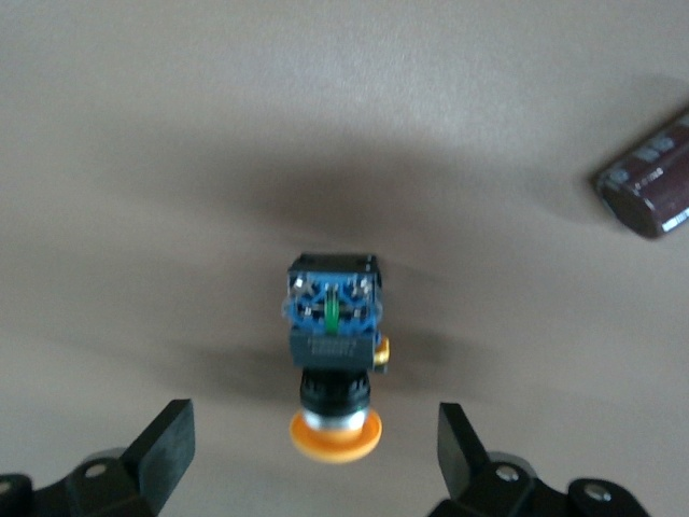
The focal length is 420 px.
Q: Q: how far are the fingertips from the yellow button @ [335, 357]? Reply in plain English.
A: Measured at the fingertips, my distance to the yellow button @ [335, 357] is 2.4 centimeters.
